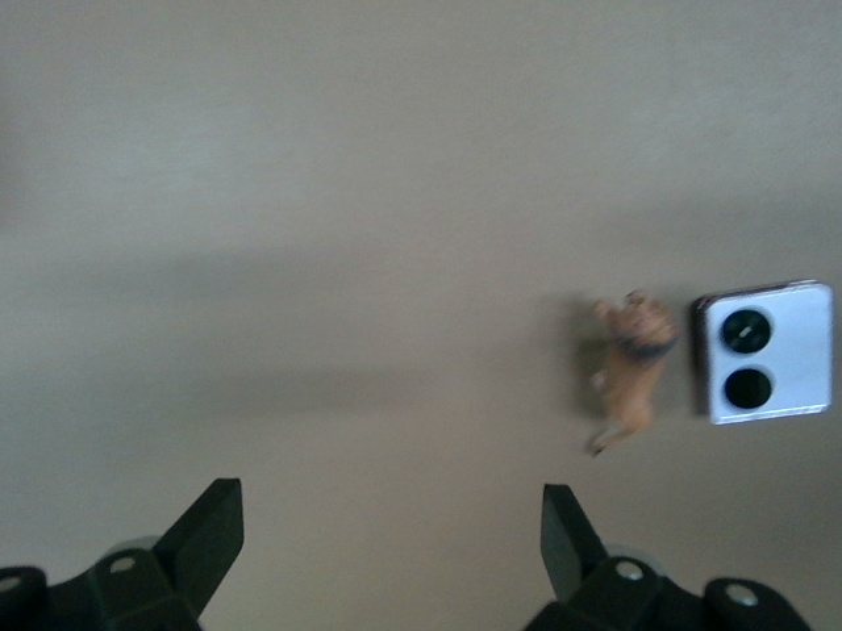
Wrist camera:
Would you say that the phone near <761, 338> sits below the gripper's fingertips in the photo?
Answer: No.
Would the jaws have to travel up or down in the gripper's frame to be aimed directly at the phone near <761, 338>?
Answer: Up.
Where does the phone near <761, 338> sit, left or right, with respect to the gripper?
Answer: Right!
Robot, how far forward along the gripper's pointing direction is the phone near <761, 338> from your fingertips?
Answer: About 159 mm.
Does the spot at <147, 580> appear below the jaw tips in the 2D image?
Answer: Yes.
